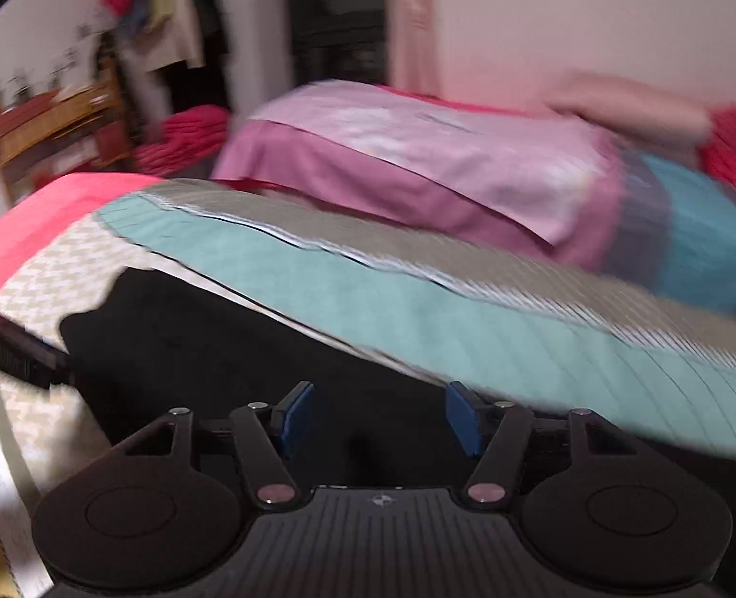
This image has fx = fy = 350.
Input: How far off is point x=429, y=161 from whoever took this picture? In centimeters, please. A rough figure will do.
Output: 75 centimeters
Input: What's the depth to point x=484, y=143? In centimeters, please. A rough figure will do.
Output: 74 centimeters
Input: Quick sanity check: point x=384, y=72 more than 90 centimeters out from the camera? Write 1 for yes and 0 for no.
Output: 1
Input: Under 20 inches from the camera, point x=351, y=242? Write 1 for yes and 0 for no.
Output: 1
